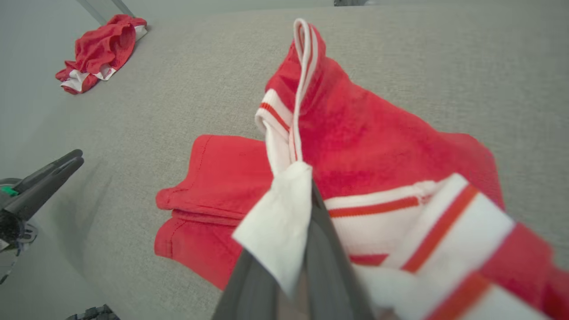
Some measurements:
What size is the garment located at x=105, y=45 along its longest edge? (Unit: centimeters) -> About 21 centimetres
